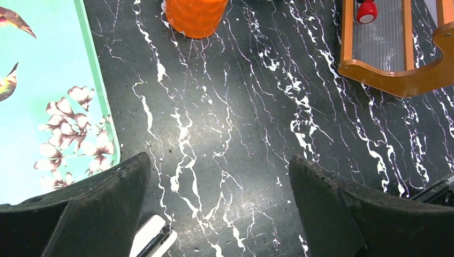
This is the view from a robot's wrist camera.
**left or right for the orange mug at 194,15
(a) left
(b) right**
a

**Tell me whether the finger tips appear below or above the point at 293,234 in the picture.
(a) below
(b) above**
b

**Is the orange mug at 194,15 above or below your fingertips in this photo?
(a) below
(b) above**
b

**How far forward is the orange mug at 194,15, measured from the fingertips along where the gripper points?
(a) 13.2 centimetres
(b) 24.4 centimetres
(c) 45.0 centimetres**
b

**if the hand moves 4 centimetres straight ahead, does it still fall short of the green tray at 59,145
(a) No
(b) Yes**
b

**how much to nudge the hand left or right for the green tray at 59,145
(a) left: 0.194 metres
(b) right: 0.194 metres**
a

